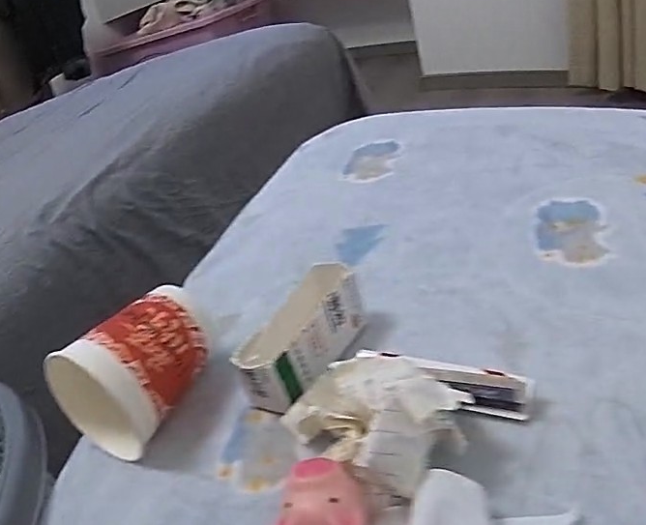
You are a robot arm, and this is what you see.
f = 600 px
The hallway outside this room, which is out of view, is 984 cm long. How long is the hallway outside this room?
The hallway outside is 984 cm long.
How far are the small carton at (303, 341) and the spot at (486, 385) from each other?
approx. 3.7 inches
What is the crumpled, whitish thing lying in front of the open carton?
It looks like a wad of crumpled paper or tissue.
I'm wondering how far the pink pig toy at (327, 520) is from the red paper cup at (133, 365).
approx. 5.4 inches
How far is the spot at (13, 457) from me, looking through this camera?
approx. 11.6 inches
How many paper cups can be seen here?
Just one
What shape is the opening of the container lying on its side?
Round
